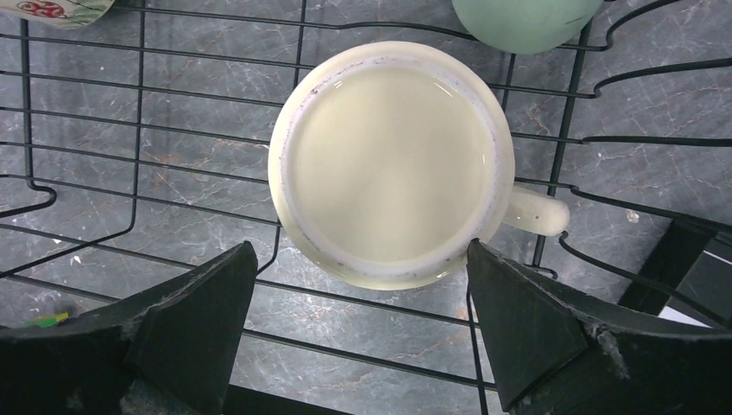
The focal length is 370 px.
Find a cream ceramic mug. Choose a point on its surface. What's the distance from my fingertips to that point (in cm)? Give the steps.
Where the fingertips would meet: at (360, 250), depth ≈ 15.0 cm
Cream ceramic mug: at (394, 164), depth ≈ 14.7 cm
Ahead = object depth − fingertip depth = 14.7 − 15.0 = -0.3 cm
Right of the fingertips ≈ 1.3 cm
Down from the fingertips ≈ -3.4 cm
Distance = √(ahead² + right² + down²) = √((-0.3)² + 1.3² + (-3.4)²) = 3.7 cm
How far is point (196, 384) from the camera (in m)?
0.098
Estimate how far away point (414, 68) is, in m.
0.140
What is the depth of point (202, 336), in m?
0.101
